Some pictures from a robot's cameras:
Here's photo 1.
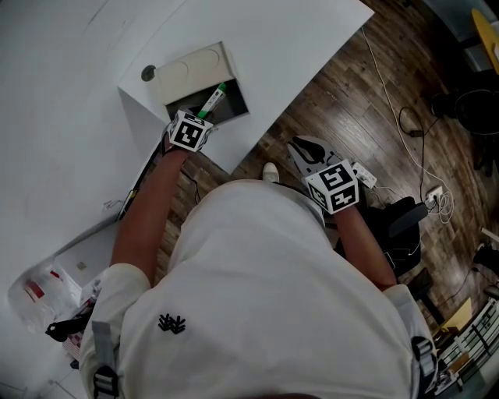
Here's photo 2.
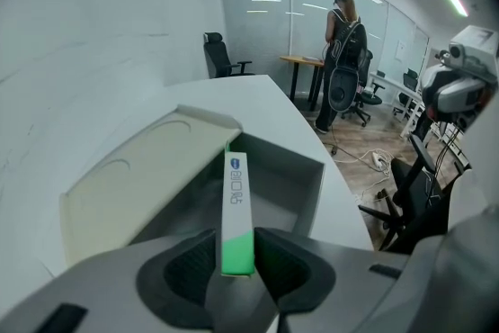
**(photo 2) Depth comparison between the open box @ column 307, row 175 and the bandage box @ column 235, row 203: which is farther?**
open box

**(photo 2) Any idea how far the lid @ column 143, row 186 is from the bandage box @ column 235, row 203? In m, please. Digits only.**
0.084

